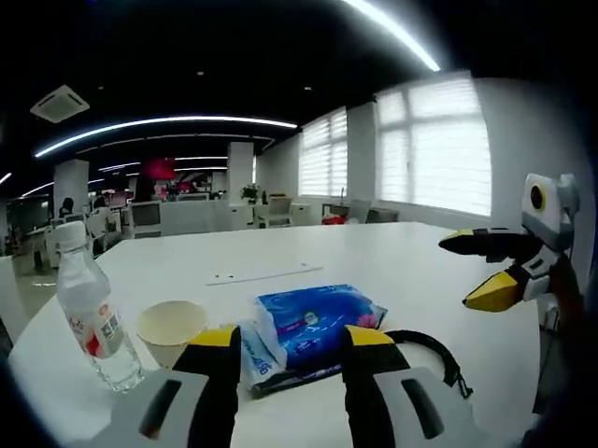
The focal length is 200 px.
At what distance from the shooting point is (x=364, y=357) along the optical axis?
0.243ft

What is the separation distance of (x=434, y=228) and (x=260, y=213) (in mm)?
2457

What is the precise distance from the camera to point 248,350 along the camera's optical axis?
0.634 feet

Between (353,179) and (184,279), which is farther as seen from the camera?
(353,179)

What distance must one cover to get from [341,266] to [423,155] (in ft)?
7.388

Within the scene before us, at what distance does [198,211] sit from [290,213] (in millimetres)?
2059

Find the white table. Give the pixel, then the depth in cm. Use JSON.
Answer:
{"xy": [392, 271], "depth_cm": 50.0}

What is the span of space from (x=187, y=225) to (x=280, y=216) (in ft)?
6.606

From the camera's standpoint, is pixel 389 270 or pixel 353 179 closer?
pixel 389 270

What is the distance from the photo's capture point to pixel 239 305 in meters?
0.331

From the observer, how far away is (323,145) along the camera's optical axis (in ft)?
11.896

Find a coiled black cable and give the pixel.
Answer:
(435, 345)

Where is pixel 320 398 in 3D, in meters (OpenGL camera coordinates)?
(0.024, -0.165, -0.152)

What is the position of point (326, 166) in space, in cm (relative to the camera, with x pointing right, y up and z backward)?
(58.2, 136.2, -362.2)

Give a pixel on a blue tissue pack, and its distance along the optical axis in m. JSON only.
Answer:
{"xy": [313, 325], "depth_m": 0.203}

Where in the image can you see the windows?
(430, 149)

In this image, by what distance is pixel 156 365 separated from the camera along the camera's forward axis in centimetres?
15.9

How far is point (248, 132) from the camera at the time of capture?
440.0cm

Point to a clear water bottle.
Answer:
(86, 308)

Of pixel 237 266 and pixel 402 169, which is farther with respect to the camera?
pixel 402 169

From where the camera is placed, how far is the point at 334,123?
10.716ft

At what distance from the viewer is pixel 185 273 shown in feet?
1.484

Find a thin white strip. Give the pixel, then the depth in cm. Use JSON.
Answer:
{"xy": [263, 275], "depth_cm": 46.4}
